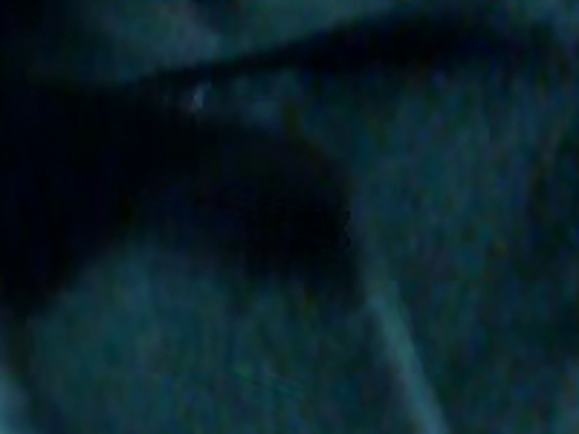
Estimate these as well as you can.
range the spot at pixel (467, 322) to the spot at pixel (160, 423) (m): 0.033
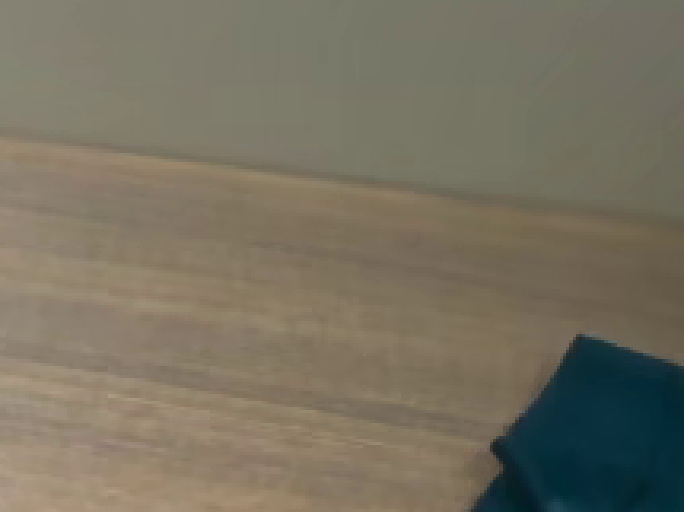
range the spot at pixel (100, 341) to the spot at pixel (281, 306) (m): 0.090
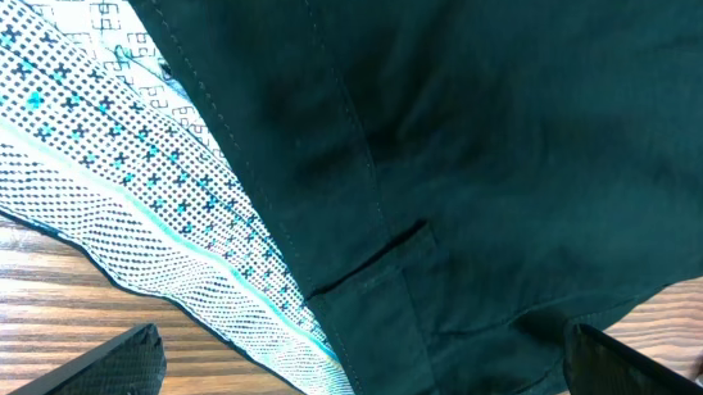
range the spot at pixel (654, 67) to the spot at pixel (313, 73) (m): 0.156
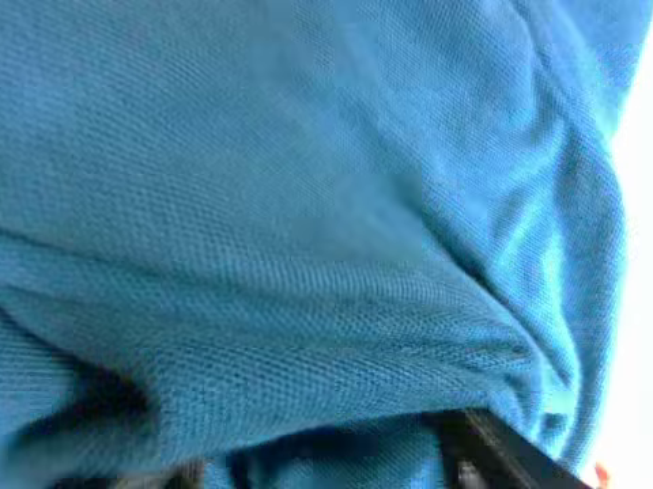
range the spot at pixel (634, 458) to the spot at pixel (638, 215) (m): 0.109
